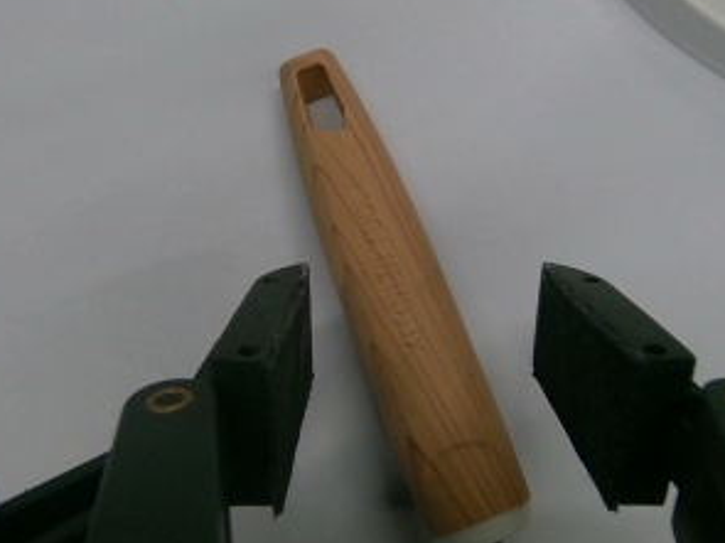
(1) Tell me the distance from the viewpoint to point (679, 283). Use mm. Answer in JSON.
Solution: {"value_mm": 136}
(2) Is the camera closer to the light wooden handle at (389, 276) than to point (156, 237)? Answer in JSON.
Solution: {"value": true}
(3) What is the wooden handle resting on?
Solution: It is resting on a plain, whitish-grey surface.
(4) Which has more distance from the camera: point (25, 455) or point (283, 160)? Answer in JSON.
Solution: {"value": "point (283, 160)"}
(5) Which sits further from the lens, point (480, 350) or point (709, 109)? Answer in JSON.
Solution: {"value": "point (709, 109)"}
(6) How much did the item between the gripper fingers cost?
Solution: Can't tell from the photo.
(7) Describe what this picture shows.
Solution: A wooden handle with a hole near its end lies on a pale surface between two dark gripper fingers.
